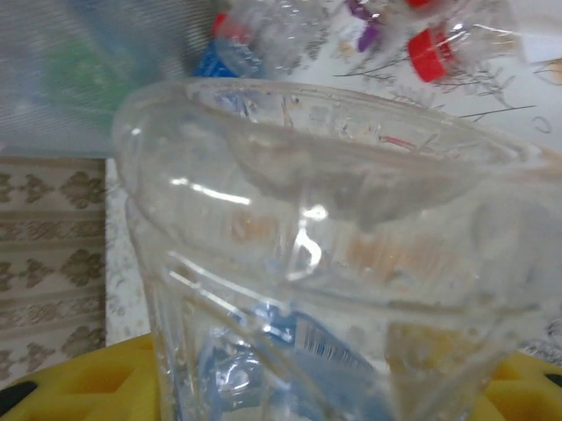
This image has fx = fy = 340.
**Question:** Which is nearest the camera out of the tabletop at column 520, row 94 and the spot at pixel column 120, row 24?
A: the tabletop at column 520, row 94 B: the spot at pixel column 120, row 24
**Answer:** A: the tabletop at column 520, row 94

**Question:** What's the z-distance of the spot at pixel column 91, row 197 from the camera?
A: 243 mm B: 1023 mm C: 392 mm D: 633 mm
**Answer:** D: 633 mm

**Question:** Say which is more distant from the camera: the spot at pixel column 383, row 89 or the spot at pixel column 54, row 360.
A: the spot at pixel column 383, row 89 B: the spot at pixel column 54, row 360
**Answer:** B: the spot at pixel column 54, row 360

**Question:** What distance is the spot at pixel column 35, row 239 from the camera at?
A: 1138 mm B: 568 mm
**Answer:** B: 568 mm

